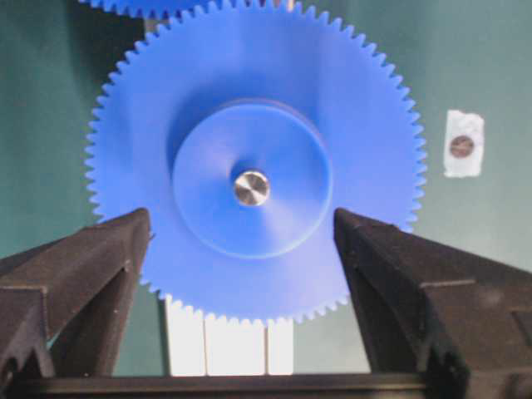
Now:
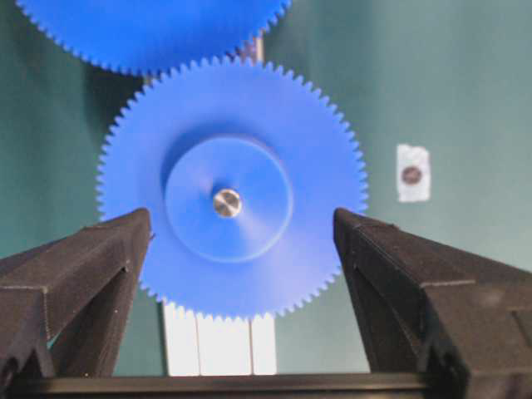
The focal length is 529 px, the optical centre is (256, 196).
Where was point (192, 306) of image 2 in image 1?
[203, 306]
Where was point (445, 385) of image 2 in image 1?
on the gripper
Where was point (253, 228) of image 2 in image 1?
[283, 218]
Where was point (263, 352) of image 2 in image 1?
[280, 344]
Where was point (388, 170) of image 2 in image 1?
[435, 140]
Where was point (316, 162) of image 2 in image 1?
[363, 137]
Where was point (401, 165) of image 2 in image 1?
[451, 135]
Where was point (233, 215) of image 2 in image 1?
[259, 203]
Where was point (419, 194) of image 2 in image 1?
[469, 168]
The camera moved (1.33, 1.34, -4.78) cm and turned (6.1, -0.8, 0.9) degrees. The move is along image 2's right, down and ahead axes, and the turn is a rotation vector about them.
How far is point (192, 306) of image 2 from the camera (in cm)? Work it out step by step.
Same point in image 1: (203, 306)
Lens distortion: small
With the camera's turn undone = (203, 306) rotated by (-6.1, 0.8, -0.9) degrees = (211, 367)
Parallax in y = 367 − 306 = 61 px
Pixels from centre = 367 − 196 = 171 px
Depth = (focal length × move down − pixels from centre × move ahead) ÷ parallax = (529 × 1.34 − 171 × (-4.78)) ÷ 61 = (708.86 − (-817.38)) ÷ 61 = 1526.24 ÷ 61 = 25.0 cm
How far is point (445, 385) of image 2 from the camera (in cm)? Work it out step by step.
Same point in image 1: it moves with the camera, so can't triangulate
Depth ≈ 9.1 cm
